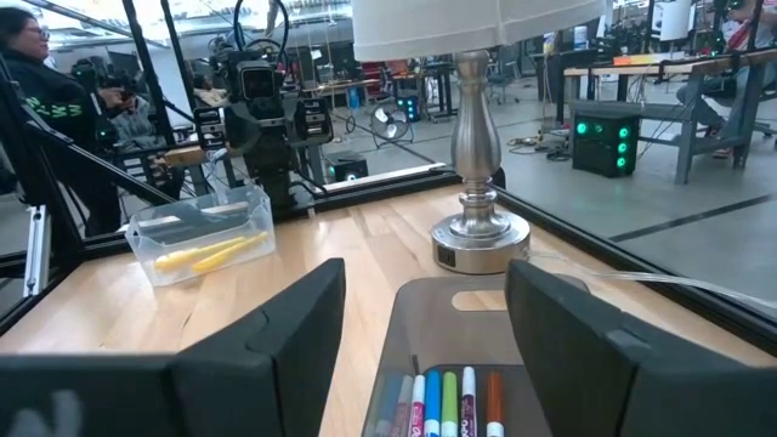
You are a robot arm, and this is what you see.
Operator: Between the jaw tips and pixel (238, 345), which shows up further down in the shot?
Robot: Pixel (238, 345).
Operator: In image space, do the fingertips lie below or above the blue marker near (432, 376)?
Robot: Above.
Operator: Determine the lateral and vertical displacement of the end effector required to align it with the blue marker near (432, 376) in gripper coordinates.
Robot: 2.5 centimeters right, then 16.8 centimeters down.
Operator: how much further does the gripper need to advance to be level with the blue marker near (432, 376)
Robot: ~14.9 centimeters.
